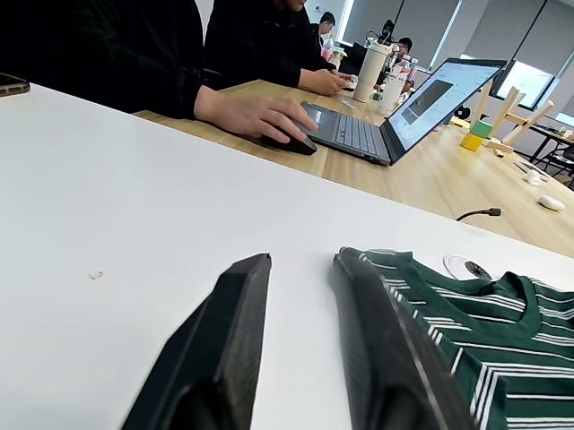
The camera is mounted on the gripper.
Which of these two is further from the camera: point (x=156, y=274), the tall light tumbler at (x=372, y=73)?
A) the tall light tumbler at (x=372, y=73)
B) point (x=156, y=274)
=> A) the tall light tumbler at (x=372, y=73)
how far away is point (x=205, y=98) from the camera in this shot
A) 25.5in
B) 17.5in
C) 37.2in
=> B) 17.5in
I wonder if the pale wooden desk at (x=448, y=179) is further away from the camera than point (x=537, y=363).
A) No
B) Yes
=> B) Yes
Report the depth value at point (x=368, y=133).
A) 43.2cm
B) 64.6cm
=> B) 64.6cm
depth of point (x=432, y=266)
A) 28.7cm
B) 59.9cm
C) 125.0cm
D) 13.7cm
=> A) 28.7cm
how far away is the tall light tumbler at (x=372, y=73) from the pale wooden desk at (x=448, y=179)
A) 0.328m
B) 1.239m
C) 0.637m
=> C) 0.637m
